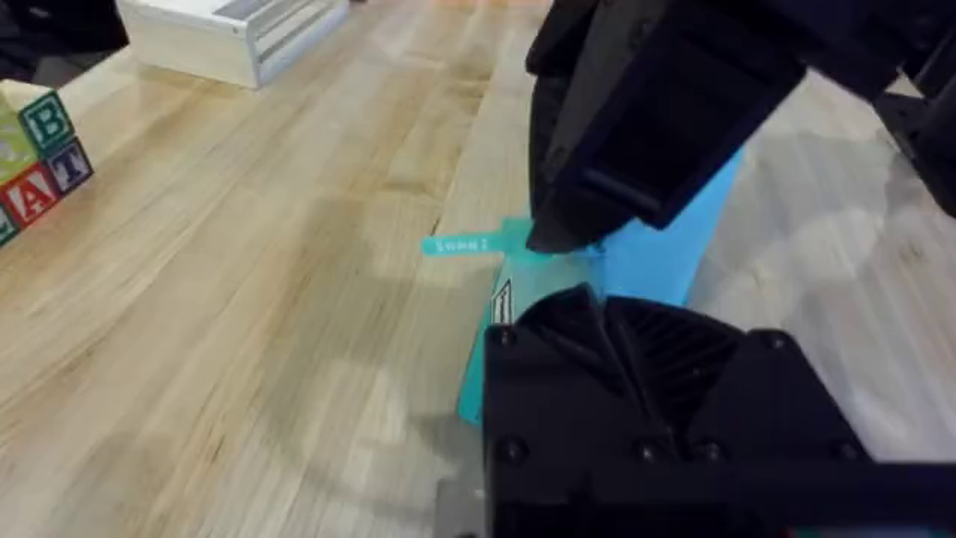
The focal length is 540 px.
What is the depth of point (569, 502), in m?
0.10
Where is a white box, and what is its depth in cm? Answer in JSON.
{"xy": [224, 39], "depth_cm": 42.3}
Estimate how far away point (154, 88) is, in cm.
45.6
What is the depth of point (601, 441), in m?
0.12
